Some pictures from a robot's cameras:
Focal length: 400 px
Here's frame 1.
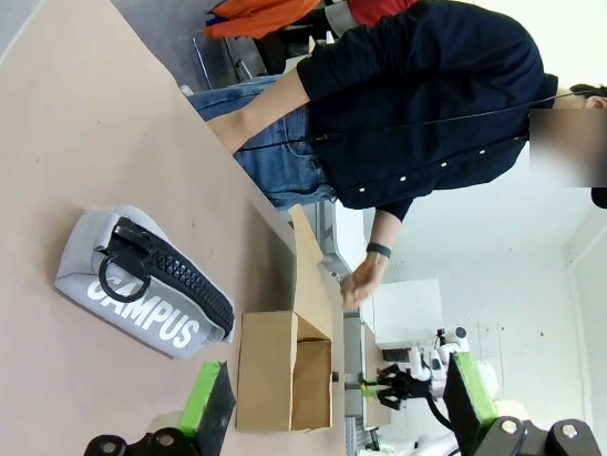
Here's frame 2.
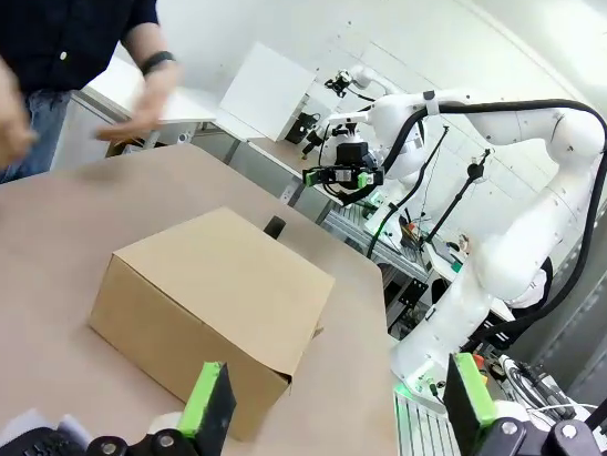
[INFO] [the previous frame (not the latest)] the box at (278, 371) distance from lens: 56.5 cm
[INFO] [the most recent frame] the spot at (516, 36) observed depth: 273.6 cm
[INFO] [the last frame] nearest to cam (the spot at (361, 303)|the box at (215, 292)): the box at (215, 292)
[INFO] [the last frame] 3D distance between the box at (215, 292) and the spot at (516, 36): 343.7 cm
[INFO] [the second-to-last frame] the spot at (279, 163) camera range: 83.5 cm
